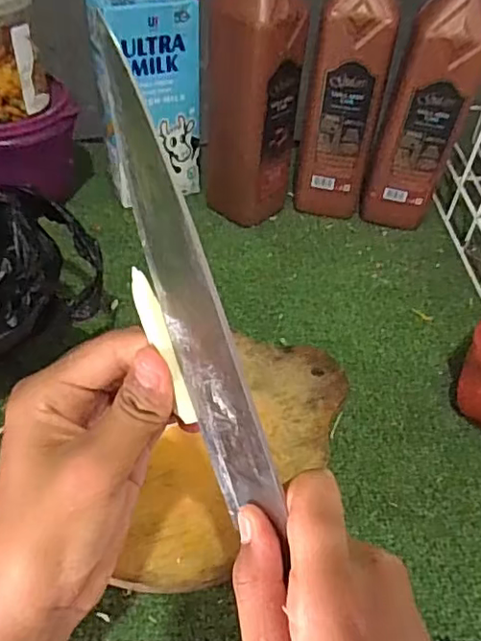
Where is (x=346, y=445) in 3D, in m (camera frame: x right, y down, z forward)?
(0.087, 0.103, 0.472)

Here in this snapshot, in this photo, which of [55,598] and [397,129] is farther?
[397,129]

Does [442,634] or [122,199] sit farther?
[122,199]

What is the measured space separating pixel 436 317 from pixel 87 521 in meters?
0.470

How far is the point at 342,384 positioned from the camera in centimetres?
49.5

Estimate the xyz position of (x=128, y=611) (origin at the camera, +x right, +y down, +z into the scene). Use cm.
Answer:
(-7.4, 19.0, 36.4)

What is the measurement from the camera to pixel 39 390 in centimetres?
22.6

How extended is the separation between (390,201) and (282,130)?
0.148 m

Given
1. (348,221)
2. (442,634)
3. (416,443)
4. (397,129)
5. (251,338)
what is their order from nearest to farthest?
(442,634) → (416,443) → (251,338) → (397,129) → (348,221)

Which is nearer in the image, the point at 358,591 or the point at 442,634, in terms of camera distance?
the point at 358,591

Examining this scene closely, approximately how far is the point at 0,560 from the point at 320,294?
1.460ft

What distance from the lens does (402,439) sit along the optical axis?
1.576 feet

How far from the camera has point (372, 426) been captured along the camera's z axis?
48.8cm

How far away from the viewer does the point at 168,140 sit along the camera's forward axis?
661 mm

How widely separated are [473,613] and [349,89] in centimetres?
48.2

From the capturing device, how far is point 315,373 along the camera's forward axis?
50.2cm

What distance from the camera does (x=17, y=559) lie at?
0.207 meters

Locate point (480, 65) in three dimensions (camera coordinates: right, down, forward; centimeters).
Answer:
(22.0, -23.1, 56.9)

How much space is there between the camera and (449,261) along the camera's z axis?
668 millimetres

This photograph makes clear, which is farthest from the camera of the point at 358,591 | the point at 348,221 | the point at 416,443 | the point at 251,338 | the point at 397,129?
the point at 348,221

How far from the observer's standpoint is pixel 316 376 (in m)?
0.499

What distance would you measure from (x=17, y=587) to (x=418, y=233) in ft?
1.984

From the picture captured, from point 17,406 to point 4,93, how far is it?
436 millimetres
